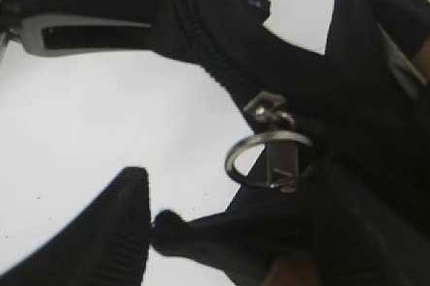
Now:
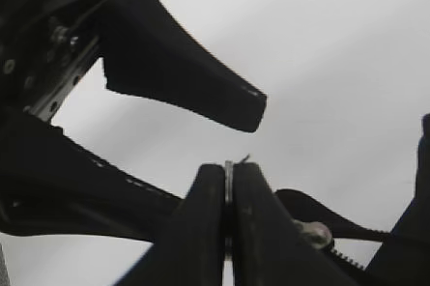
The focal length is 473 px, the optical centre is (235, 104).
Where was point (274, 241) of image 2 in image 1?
on the gripper
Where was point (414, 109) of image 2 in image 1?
out of view
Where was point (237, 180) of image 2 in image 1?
on the gripper
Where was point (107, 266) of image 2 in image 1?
out of view
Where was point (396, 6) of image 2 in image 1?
out of view
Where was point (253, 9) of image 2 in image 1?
out of view
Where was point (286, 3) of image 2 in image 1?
out of view
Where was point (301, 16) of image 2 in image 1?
out of view
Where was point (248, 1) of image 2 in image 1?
out of view
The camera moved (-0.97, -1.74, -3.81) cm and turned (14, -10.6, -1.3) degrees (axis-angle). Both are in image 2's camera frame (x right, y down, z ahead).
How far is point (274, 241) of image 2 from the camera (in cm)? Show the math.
Same point in image 1: it moves with the camera, so can't triangulate
Depth ≈ 8.3 cm
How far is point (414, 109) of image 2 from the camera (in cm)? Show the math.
Same point in image 1: out of view, so can't triangulate
Depth ≈ 37.2 cm
